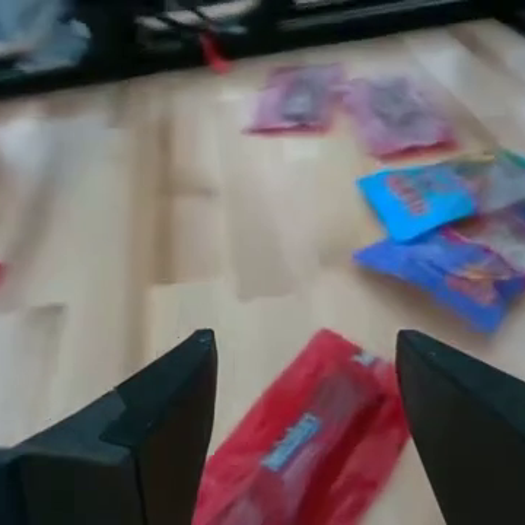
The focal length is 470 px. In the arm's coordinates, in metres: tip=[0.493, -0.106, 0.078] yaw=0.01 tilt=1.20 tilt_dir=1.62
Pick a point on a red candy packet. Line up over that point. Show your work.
Red candy packet: at (301, 465)
Spot straight below the gripper: (317, 489)
Offset right in the image: about -0.005 m
Offset up in the image: about 0.007 m
Image right, in the arm's axes = (cos(yaw), sin(yaw)) = (cos(0.01), sin(0.01)) = (1.000, 0.010)
Image up, in the arm's axes = (-sin(yaw), cos(yaw)) = (-0.010, 1.000)
Move = offset right * image right + offset up * image up = -0.005 * (1.000, 0.010) + 0.007 * (-0.010, 1.000) = (-0.005, 0.007) m
Goal = tip + move = (0.493, -0.106) + (-0.005, 0.007) = (0.488, -0.099) m
Distance to move = sqrt((-0.005)^2 + 0.007^2) = 0.009 m
Lined up to begin with (within 0.02 m)? 0.009 < 0.02, so yes
